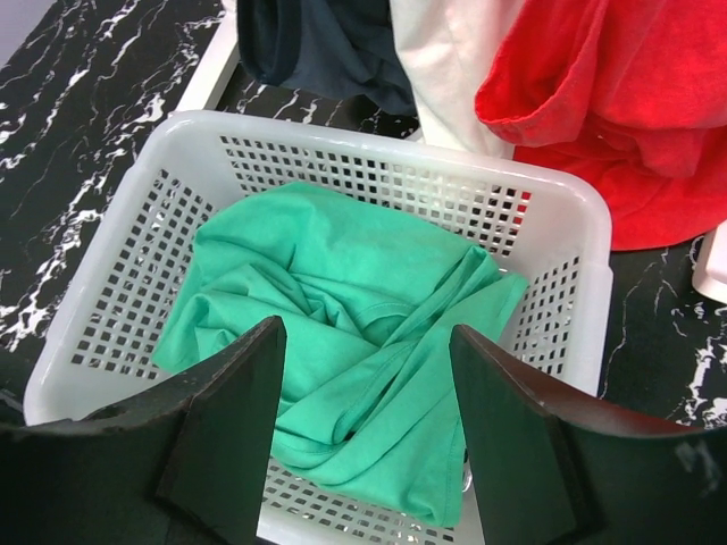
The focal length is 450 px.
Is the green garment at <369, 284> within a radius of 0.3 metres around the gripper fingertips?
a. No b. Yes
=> b
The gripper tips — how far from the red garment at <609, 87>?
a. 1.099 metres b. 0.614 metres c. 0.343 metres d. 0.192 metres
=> d
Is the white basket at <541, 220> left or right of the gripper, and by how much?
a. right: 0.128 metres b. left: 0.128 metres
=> a
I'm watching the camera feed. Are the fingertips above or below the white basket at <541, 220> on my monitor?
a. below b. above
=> a
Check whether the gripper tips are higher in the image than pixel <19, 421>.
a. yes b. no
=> a
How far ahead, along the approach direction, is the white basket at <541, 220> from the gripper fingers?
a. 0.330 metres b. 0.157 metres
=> b
